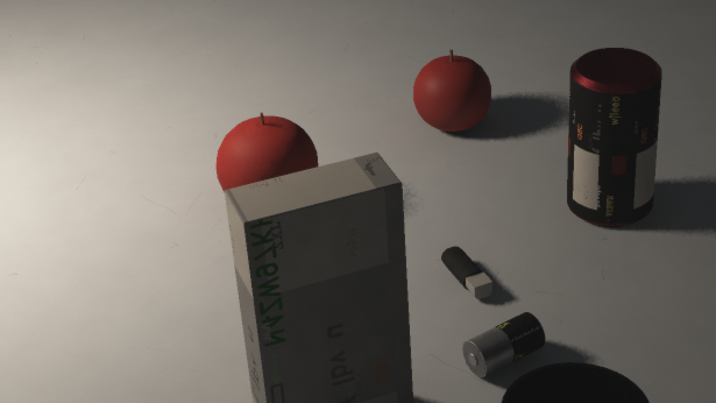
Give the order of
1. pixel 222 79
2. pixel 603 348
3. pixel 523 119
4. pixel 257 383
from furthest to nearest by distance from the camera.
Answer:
1. pixel 222 79
2. pixel 523 119
3. pixel 603 348
4. pixel 257 383

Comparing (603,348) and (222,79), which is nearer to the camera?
(603,348)

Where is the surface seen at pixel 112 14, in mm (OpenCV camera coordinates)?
(-249, -190, 1409)

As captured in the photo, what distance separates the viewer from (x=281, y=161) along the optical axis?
1.038 meters

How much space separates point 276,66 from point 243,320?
0.508m

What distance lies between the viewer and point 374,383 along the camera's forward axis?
843 mm

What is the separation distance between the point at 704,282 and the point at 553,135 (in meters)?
0.229

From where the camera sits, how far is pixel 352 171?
0.786 metres

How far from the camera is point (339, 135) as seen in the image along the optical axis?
1.179 m

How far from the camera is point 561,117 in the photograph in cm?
118.3

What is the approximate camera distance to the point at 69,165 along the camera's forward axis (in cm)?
116.4

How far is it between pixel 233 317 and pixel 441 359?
0.509ft

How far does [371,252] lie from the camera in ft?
2.595

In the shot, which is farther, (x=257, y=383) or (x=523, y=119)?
(x=523, y=119)

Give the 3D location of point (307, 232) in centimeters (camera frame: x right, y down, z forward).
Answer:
(-2.8, 1.7, 76.7)

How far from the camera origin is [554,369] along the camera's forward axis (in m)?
0.790

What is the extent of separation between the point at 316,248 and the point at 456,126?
1.312 feet
